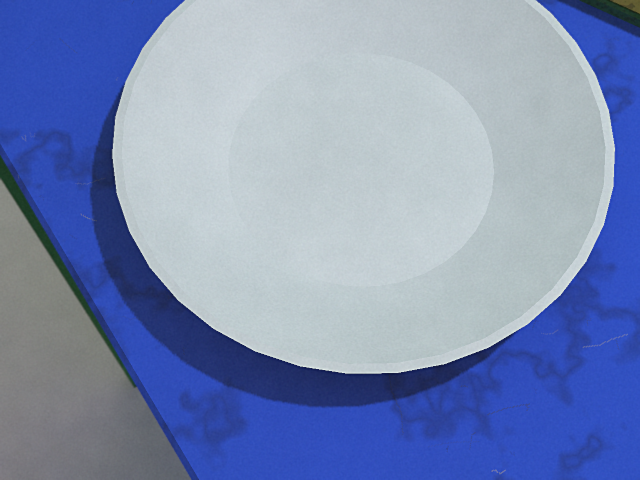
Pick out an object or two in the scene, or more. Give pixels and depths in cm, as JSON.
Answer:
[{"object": "plate", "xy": [364, 173], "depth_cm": 33.1}]

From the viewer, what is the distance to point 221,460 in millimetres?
295

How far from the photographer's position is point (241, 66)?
13.52 inches

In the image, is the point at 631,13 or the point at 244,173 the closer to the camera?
the point at 244,173

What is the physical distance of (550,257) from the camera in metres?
0.301

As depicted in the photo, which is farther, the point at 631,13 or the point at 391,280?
the point at 631,13

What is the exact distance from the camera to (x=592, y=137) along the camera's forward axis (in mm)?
316

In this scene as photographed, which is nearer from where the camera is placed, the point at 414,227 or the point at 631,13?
the point at 414,227

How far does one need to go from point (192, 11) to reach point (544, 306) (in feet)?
0.513

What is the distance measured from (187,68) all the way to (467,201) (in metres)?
0.106

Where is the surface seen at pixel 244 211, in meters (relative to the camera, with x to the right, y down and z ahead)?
(-0.025, -0.010, 0.325)

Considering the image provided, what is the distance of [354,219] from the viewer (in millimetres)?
324

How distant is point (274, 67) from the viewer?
0.347 meters

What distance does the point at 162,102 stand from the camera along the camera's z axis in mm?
327

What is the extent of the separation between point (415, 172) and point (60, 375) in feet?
2.790

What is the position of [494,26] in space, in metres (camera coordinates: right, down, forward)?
(0.062, -0.075, 0.341)

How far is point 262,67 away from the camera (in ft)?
1.135
